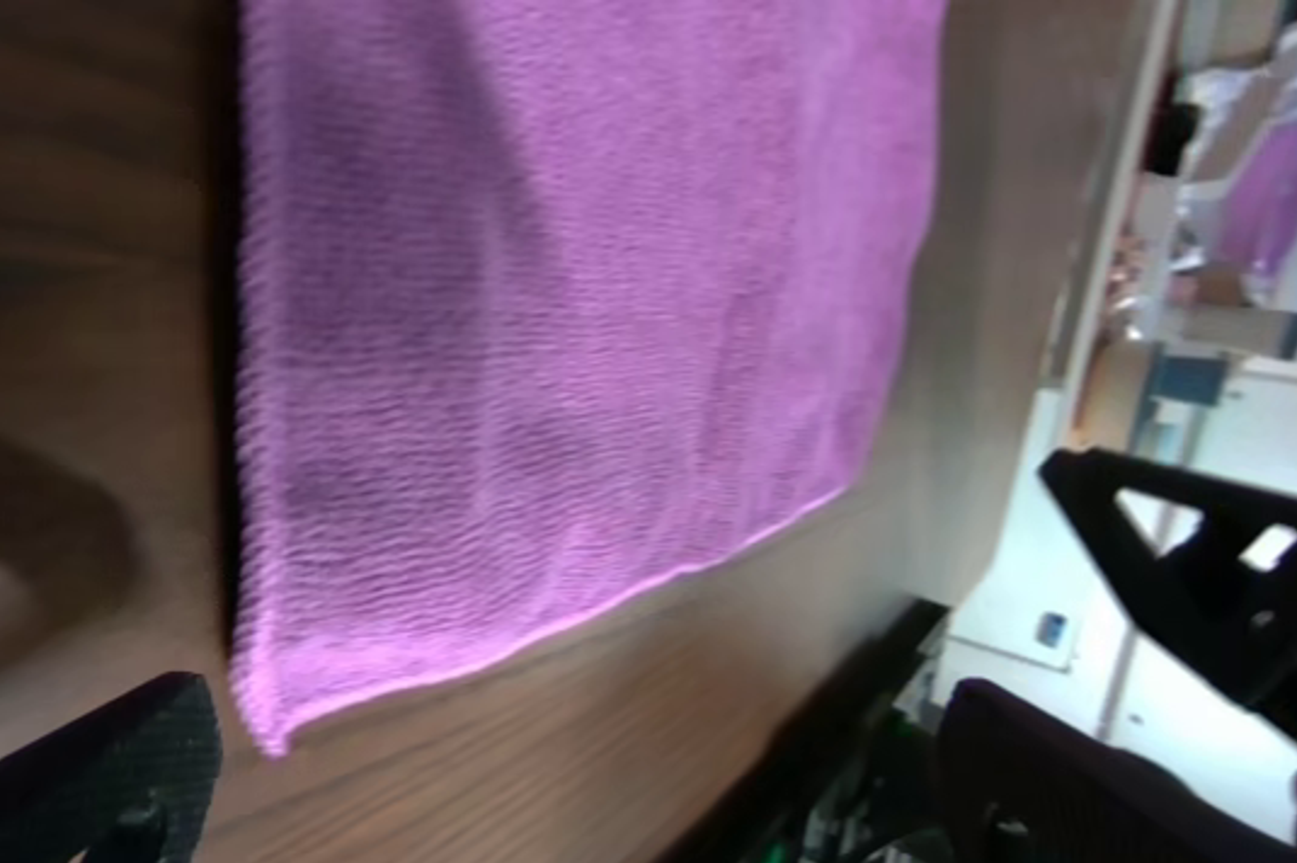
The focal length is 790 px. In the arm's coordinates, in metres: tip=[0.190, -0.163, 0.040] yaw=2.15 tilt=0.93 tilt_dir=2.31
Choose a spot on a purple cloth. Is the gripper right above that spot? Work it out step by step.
Purple cloth: at (587, 192)
Where the gripper would land: (345, 606)
Offset right in the image ≈ 0.071 m
Offset up in the image ≈ 0.059 m
Image right, in the arm's axes = (cos(yaw), sin(yaw)) = (cos(2.15), sin(2.15)) = (-0.547, 0.837)
Image up, in the arm's axes = (-sin(yaw), cos(yaw)) = (-0.837, -0.547)
Move = offset right × image right + offset up × image up = 0.071 × (-0.547, 0.837) + 0.059 × (-0.837, -0.547) = (-0.088, 0.027) m
Target = tip + move = (0.190, -0.163) + (-0.088, 0.027) = (0.102, -0.136) m
Distance to move = √((-0.088)² + 0.027²) = 0.092 m
Lined up (within 0.02 m)? 0.092 ≥ 0.02, so no
